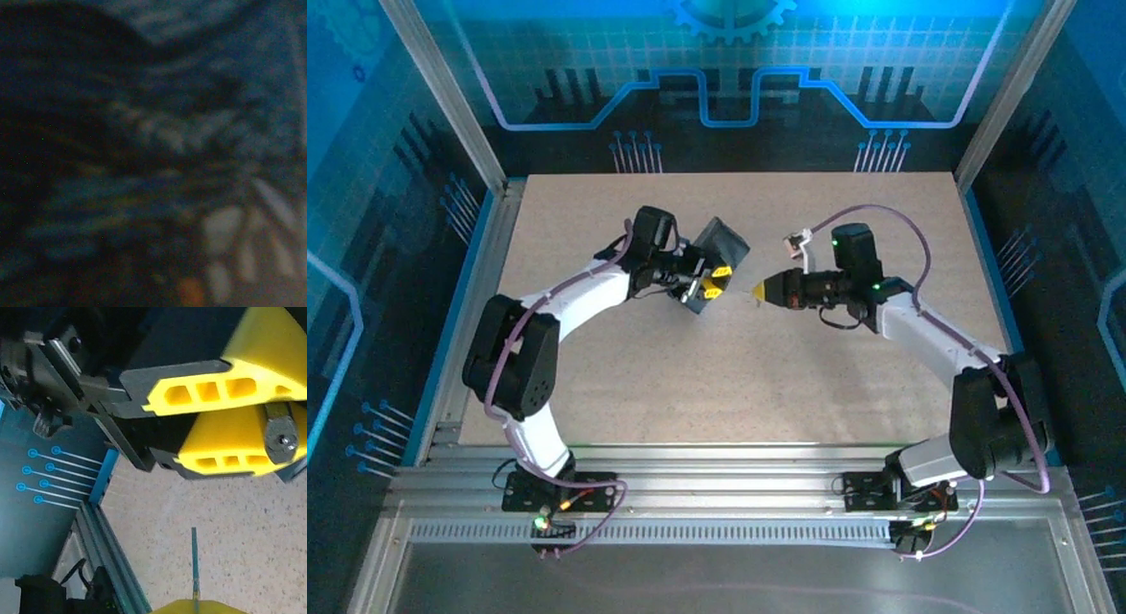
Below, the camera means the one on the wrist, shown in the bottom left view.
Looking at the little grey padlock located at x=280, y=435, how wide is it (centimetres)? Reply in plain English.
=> A grasp on the little grey padlock located at x=280, y=435 requires a jaw opening of about 1.2cm.
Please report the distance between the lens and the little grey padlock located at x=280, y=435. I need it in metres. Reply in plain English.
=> The depth of the little grey padlock located at x=280, y=435 is 0.145m.
